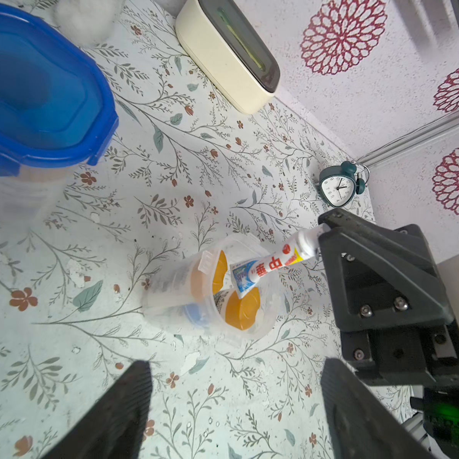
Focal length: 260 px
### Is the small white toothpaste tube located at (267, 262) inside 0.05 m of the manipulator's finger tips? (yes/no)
No.

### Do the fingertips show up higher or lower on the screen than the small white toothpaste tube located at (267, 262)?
Lower.

